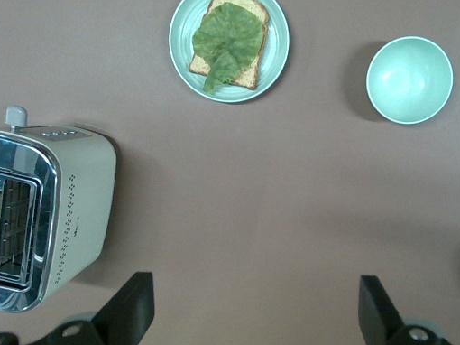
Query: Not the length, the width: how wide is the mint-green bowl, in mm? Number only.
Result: 133
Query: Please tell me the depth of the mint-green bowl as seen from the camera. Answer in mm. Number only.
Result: 588
